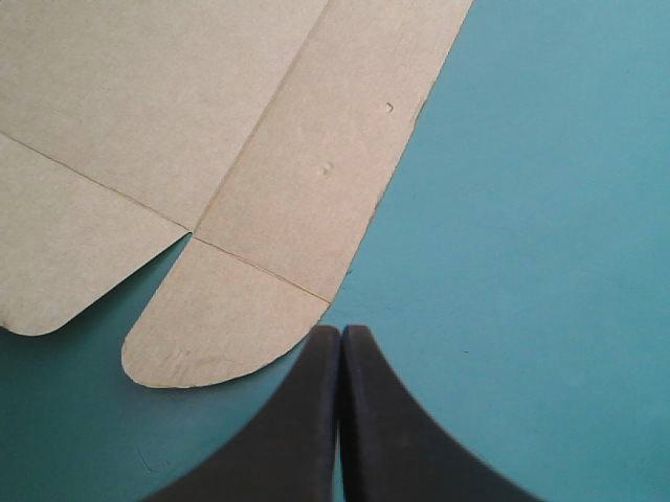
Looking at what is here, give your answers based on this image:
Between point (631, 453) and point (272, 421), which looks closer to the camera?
point (272, 421)

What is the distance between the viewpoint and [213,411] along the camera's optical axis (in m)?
0.282

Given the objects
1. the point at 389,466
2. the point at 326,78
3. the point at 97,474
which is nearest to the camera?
the point at 389,466

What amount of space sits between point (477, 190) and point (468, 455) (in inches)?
11.55

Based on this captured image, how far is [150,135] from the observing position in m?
0.331

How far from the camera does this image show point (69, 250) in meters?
0.296

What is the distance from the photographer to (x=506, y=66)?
1.290 feet

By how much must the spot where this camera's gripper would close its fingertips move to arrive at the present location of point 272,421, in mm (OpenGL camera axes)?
(-11, 2, 44)

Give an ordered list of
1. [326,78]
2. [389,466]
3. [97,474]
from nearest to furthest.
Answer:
[389,466] < [97,474] < [326,78]

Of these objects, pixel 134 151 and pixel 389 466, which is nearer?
pixel 389 466

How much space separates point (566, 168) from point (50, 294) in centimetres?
33.7

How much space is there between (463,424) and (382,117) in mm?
202

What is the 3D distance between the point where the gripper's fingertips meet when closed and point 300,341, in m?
0.182

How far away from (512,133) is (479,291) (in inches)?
4.80

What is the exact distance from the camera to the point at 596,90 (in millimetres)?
395

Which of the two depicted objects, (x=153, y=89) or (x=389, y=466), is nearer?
(x=389, y=466)

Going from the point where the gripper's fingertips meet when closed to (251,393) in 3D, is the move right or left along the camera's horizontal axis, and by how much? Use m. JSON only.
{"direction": "left", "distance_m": 0.047}

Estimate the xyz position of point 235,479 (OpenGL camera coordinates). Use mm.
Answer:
(-12, -31, -63)

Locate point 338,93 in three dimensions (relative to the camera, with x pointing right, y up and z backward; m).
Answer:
(0.003, 0.093, -0.362)

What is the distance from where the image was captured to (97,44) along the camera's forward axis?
350 millimetres

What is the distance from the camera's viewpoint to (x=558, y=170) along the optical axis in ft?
1.193

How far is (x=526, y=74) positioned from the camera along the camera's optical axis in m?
0.393

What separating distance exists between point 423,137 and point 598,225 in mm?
131

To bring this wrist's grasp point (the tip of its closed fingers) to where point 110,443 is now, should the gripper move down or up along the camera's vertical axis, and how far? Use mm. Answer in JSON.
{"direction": "down", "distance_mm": 81}

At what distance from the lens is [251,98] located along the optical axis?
35.3 cm

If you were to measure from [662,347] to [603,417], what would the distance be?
0.063 metres

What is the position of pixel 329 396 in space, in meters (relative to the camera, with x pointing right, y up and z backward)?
(-0.001, -0.029, -0.088)
